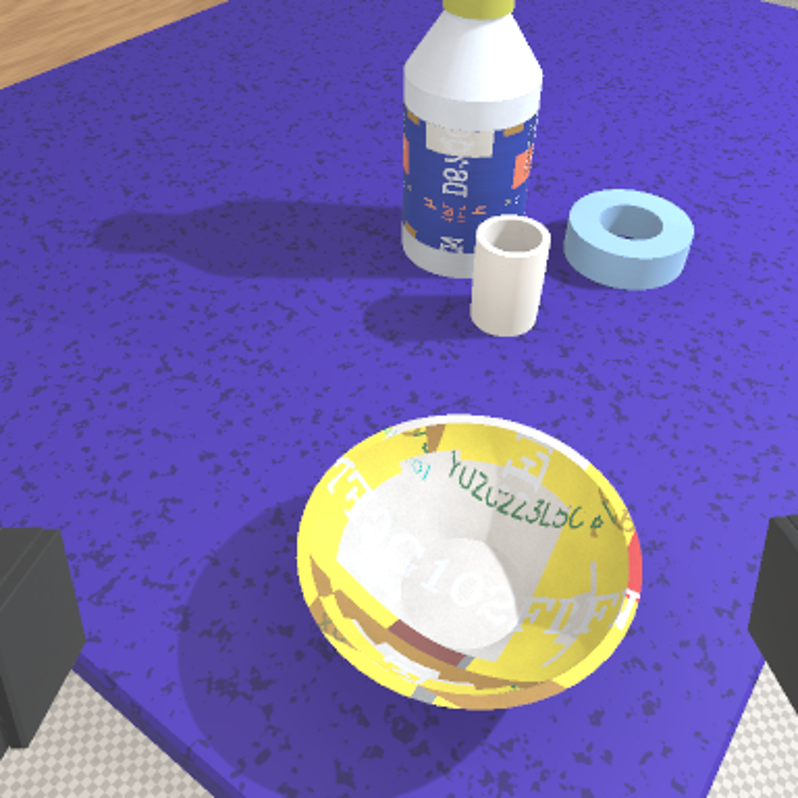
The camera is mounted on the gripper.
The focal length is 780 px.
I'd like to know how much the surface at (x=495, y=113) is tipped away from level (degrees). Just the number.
90

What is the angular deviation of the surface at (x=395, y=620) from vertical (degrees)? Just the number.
50

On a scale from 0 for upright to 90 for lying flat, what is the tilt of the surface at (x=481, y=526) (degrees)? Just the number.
50

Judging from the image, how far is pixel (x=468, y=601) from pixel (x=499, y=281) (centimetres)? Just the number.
14.3

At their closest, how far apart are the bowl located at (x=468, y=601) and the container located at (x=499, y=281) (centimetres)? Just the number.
8.2

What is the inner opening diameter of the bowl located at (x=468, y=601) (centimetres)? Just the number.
9.9

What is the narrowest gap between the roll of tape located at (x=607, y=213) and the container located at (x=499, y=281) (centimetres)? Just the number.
3.8

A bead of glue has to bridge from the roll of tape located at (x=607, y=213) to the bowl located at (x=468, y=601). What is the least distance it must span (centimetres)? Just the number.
13.8

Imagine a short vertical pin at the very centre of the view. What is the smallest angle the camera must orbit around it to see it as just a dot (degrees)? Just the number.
44

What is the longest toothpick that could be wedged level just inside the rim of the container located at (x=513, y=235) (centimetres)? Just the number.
2.6

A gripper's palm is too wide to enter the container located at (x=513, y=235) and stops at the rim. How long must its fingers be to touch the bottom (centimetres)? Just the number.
4.3

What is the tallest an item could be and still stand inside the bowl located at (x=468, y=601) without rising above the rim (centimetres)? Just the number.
3.1

